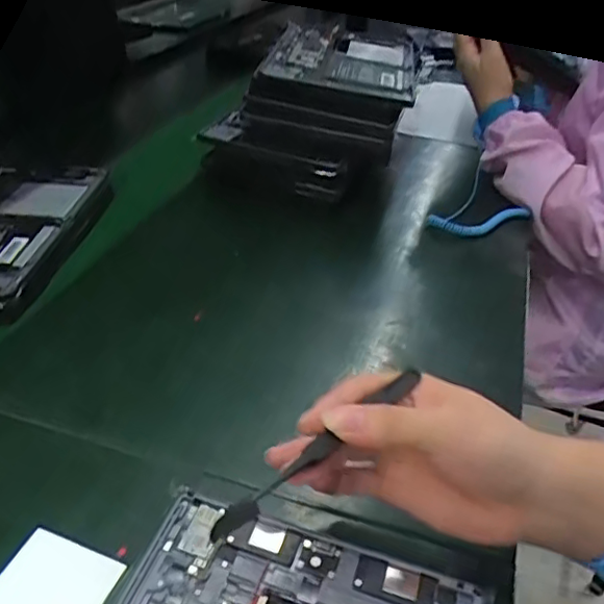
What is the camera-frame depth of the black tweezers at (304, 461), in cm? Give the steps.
Opposite edges: (210, 538), (418, 370)
True span across the view: about 12.9 cm
Apparent span = sqrt((418 - 210)^2 + (538 - 370)^2) = 267 px
Focal length: about 610 px
Distance = focal length * true span / apparent span = 610 * 12.9 / 267 = 29.5 cm
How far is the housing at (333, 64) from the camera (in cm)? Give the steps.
Opposite edges: (257, 66), (415, 96)
True span across the view: about 17.9 cm
Apparent span = sqrt((415 - 257)^2 + (96 - 66)^2) = 161 px
Distance = focal length * true span / apparent span = 610 * 17.9 / 161 = 67.8 cm
